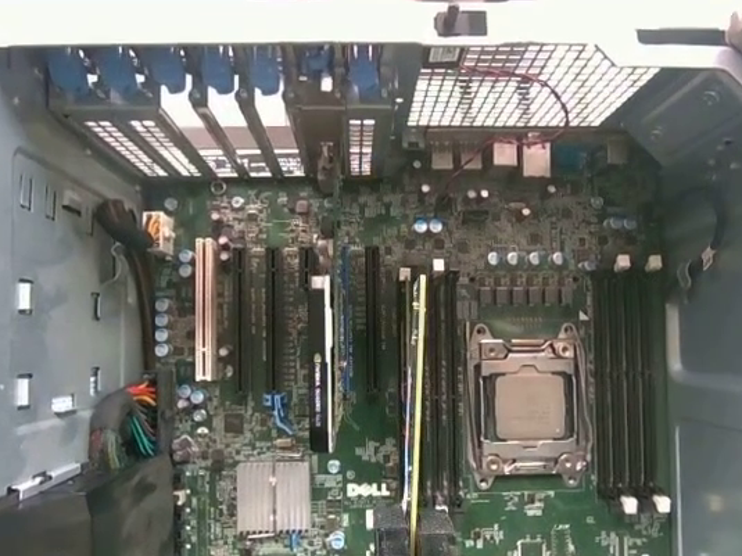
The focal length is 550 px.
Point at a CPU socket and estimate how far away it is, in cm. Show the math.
Location: (530, 424)
Opposite edges: (526, 340), (530, 474)
Span in pixels = √((530 − 526)² + (474 − 340)²) = 134 px
Real span ≈ 8.3 cm
Depth = focal length × real span / span in pixels = 550 × 8.3 / 134 = 34.1 cm
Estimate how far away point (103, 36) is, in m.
0.193
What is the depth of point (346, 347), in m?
0.341
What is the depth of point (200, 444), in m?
0.339
